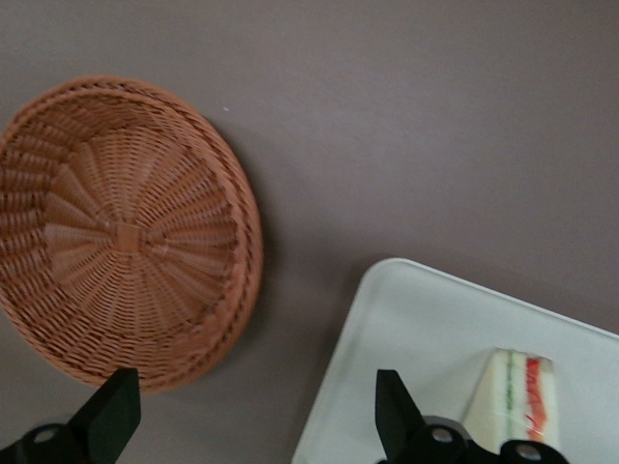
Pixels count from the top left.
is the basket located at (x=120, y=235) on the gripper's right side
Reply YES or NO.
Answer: NO
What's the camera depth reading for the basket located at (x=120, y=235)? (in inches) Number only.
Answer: 16.2
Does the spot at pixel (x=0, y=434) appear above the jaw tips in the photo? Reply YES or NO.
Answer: NO
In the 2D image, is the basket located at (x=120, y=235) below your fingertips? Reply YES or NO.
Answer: NO
